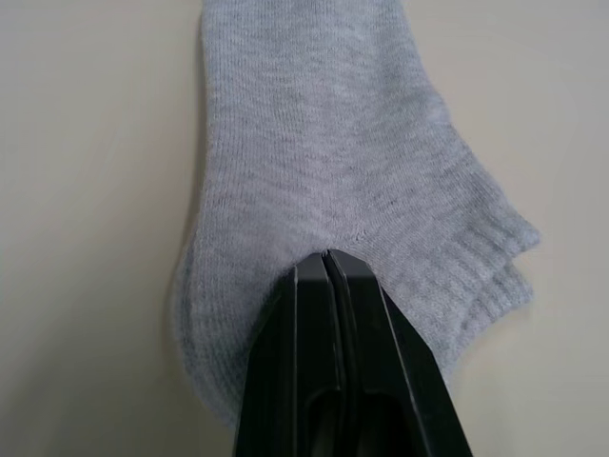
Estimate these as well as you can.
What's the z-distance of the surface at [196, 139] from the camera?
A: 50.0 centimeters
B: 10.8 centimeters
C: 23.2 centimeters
B
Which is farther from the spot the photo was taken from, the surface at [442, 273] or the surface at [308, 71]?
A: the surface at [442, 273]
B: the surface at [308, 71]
B
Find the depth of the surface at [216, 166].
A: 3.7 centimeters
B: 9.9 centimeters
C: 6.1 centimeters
B
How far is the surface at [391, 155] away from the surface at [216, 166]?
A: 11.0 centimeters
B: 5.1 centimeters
B
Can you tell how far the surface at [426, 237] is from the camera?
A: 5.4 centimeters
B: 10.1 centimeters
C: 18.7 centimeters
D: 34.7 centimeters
B
